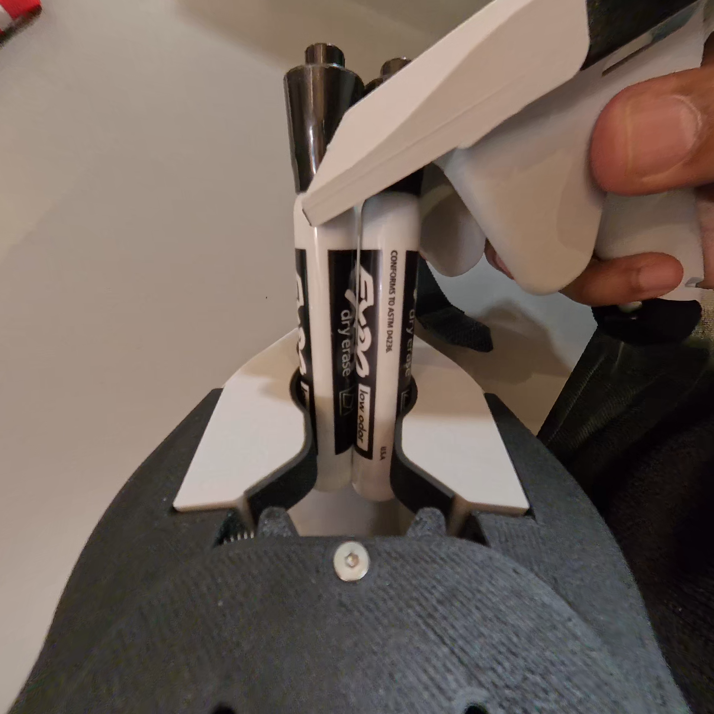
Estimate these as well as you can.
The camera sees the point at <185, 200> at a depth of 0.19 metres.
From the viewpoint of this photo, the point at <312, 447> is 0.08 metres away.
The camera sees the point at <468, 351> at a depth of 0.17 metres.
